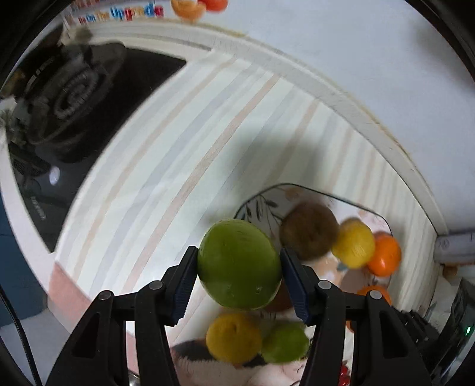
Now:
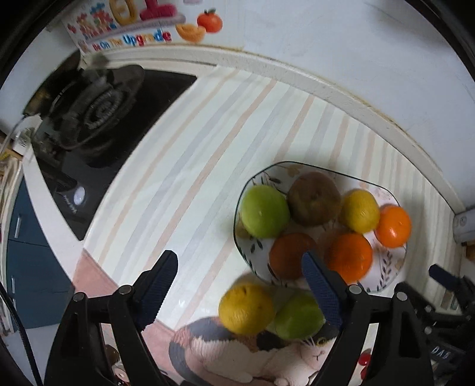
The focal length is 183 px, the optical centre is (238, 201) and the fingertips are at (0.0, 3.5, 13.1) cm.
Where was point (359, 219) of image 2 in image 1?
[355, 256]
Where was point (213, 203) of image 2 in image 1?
[198, 223]
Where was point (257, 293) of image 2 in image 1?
[247, 329]
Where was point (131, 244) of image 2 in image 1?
[107, 261]
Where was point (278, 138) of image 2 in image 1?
[276, 150]
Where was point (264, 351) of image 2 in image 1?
[248, 368]
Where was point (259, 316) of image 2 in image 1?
[249, 350]
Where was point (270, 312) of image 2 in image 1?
[258, 345]
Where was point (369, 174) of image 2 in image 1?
[366, 198]
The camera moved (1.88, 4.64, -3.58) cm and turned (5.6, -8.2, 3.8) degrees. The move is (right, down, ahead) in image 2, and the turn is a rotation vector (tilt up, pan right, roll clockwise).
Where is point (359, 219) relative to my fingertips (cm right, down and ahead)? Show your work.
In image 1: (355, 256)
Lens distortion: too large to triangulate
Depth ≈ 18.0 cm
Right of the camera ≈ 14.2 cm
Down from the camera ≈ 2.1 cm
Offset = (right, down, depth) − fingertips = (14.2, 2.1, 18.0) − (0.0, 3.5, 13.1) = (14.2, -1.4, 4.9) cm
Would closing now pinch that exact spot? no
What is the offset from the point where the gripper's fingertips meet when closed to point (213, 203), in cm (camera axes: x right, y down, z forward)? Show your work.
In image 1: (198, 223)
Lens distortion: small
Without the rotation = (198, 223) rotated by (-5.6, 8.2, -3.8) degrees = (226, 243)
Disparity in y = 243 − 203 = 40 px
Pixels from centre = 243 − 201 = 42 px
Depth = (focal length × move down − pixels from centre × move ahead) / disparity = (183 × 4.64 − 42 × (-3.58)) / 40 = (849.12 − (-150.36)) / 40 = 999.48 / 40 = 25.0 cm
Right of the camera = (x − centre x) × depth / focal length = (213 − 238) × 25.0 / 183 = -3.4 cm
Down from the camera = (y − centre y) × depth / focal length = (203 − 201) × 25.0 / 183 = 0.3 cm
Offset = (right, down, depth) − fingertips = (-3.4, 0.3, 25.0) − (0.0, 3.5, 13.1) = (-3.4, -3.2, 11.9) cm
Would closing now pinch that exact spot? no
